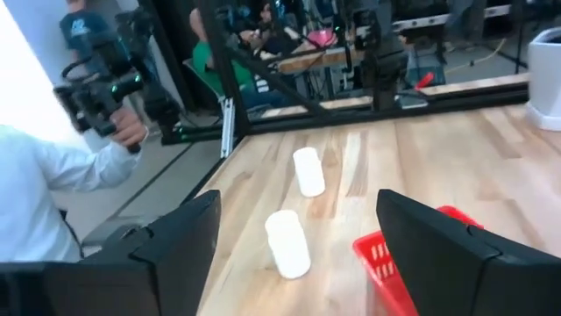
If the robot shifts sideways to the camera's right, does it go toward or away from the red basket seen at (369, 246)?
toward
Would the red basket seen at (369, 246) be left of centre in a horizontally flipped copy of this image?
yes
